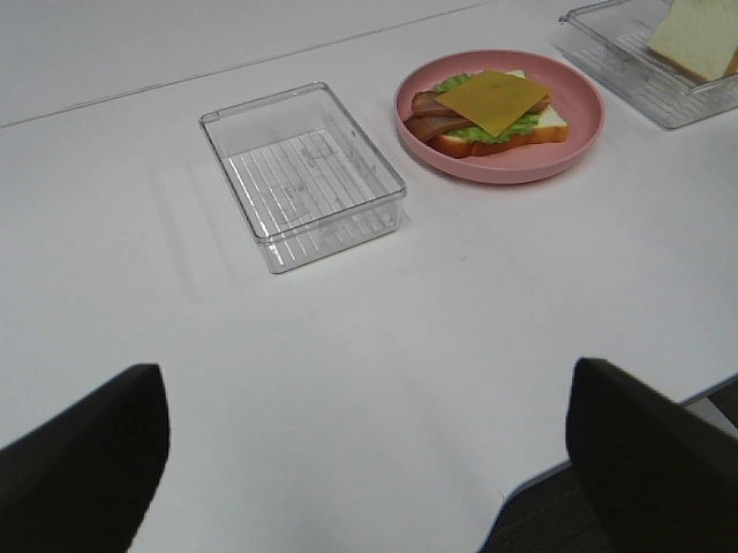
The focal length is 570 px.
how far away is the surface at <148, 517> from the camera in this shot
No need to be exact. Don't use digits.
Thirty-five centimetres.
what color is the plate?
The plate is pink.
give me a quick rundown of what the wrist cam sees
A white tabletop with a pink plate holding bread, lettuce, brown strips and a yellow-orange square slice on top. An empty clear basket sits to the left of the plate, and another one with bread in it is at the top right. Dark gripper parts show at the bottom corners.
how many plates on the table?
There is one plate.
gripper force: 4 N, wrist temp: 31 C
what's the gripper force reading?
4 N
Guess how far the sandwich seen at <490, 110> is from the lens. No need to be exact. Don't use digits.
Fifty-six centimetres.
